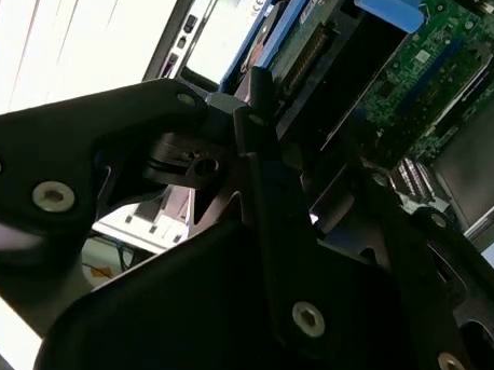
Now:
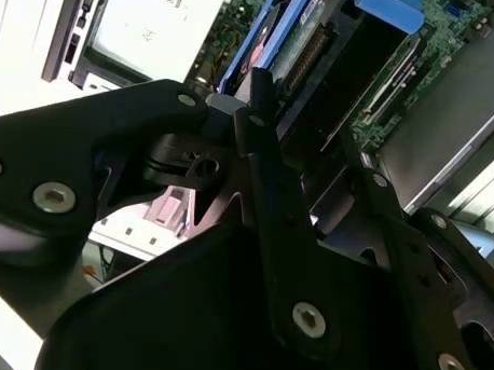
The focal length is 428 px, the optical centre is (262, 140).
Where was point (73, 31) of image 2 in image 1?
[172, 51]
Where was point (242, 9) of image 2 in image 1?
hidden
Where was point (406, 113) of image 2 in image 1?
[463, 125]
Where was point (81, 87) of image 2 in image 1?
hidden
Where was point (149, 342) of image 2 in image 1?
on the gripper
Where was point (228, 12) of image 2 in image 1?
hidden
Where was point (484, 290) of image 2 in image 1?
on the gripper
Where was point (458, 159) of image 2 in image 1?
out of view
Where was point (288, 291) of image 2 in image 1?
on the gripper
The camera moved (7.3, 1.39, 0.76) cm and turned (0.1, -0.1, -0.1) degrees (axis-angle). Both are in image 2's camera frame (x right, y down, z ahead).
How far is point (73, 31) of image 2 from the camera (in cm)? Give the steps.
Match in image 1: (172, 51)
Lens distortion: small
With the camera's turn undone = (172, 51) rotated by (-0.1, 0.1, 0.1) degrees = (173, 52)
Disparity in x = 173 - 73 = 100 px
Pixels from centre = 173 - 262 = -89 px
Depth = (focal length · move right - pixels from centre · move ahead) / disparity = (428 · 7.3 - (-89) · 0.76) / 100 = (3124.4 - (-67.64)) / 100 = 3192.04 / 100 = 31.9 cm
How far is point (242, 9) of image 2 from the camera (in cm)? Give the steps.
Match in image 1: hidden, so can't triangulate
Estimated depth ≈ 44.5 cm
